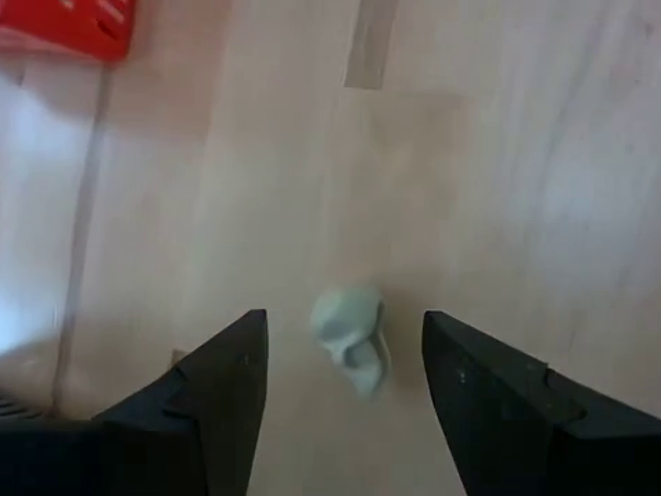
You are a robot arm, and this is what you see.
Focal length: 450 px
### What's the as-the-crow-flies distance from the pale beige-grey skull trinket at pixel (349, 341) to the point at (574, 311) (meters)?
The distance is about 0.062 m.

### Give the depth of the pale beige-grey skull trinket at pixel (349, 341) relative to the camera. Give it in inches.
Around 5.3 in.

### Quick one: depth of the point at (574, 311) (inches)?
4.9 in, roughly.

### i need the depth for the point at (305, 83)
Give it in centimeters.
14.4 cm.

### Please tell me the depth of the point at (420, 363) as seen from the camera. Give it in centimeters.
Roughly 13.5 cm from the viewpoint.

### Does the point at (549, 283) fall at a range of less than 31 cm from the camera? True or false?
true

